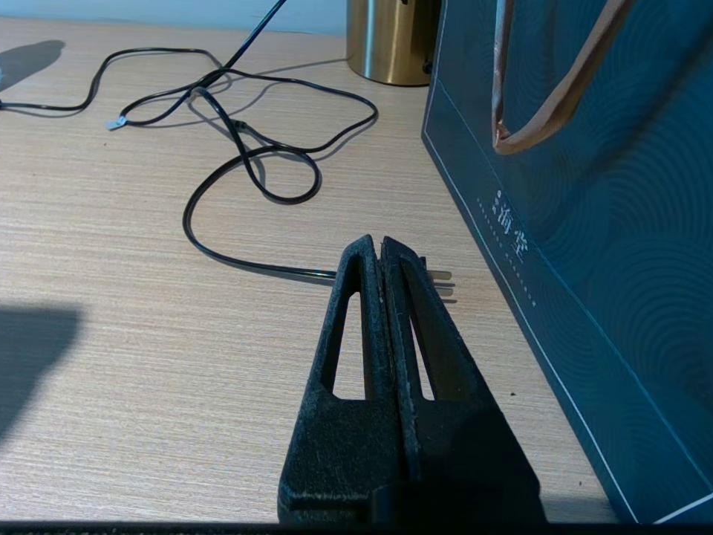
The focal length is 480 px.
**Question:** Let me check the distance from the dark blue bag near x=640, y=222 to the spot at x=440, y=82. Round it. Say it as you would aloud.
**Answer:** twenty centimetres

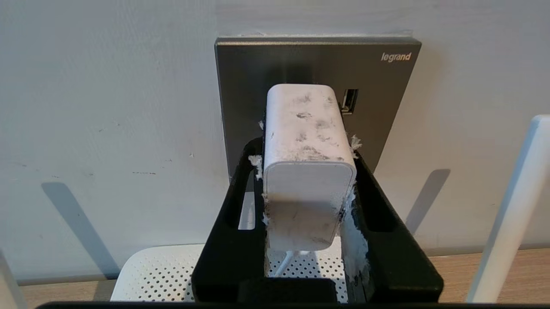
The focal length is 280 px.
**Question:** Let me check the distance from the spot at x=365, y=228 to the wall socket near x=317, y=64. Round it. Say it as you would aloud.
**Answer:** seven centimetres

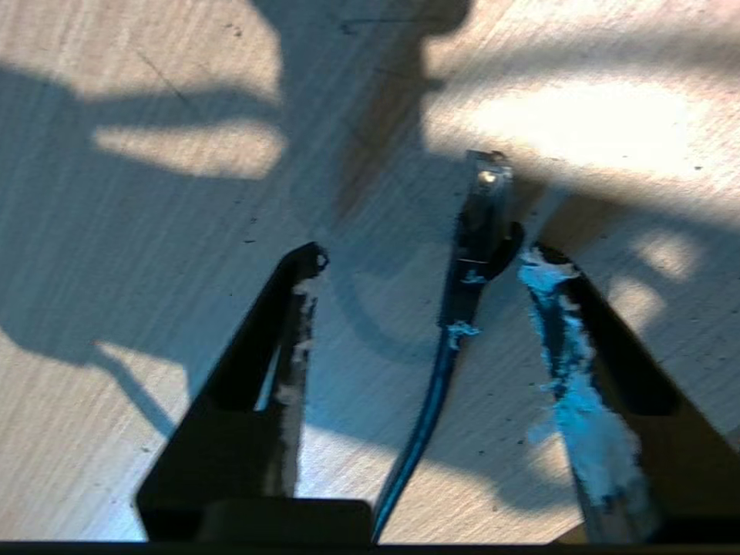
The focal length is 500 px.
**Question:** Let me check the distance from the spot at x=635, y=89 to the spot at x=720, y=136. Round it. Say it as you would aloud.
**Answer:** two centimetres

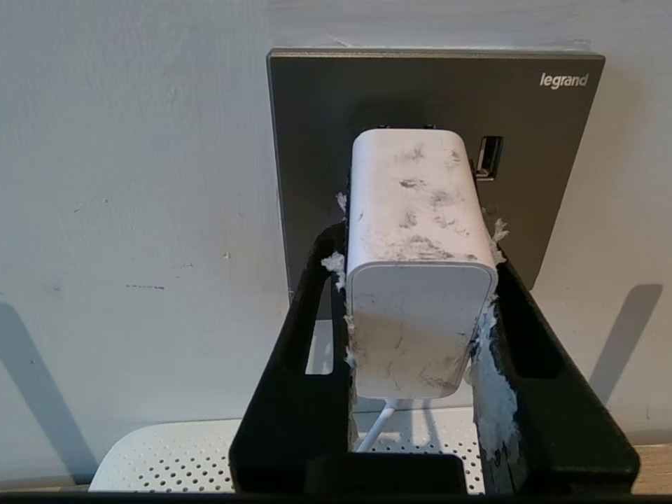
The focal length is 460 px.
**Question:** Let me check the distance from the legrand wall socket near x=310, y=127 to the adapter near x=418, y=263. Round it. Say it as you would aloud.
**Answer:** five centimetres

